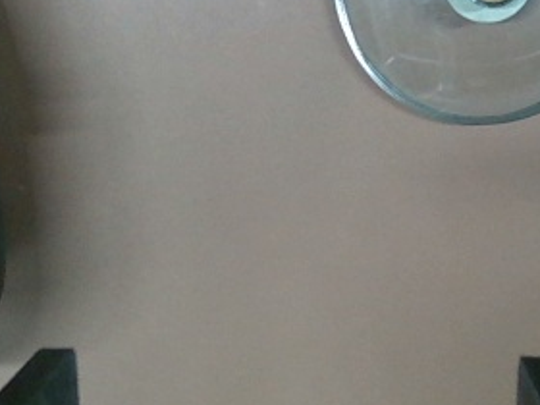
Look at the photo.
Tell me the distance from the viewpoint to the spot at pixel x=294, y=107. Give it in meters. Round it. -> 0.63 m, roughly.
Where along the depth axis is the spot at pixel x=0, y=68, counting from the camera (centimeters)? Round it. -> 65 cm, roughly.
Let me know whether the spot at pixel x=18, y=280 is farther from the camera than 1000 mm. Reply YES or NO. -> NO.
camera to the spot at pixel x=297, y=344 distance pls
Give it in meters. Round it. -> That's 0.70 m.
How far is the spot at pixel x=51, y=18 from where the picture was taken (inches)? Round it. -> Estimated at 25 in.
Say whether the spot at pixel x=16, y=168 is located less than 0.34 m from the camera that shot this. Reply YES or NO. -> NO.
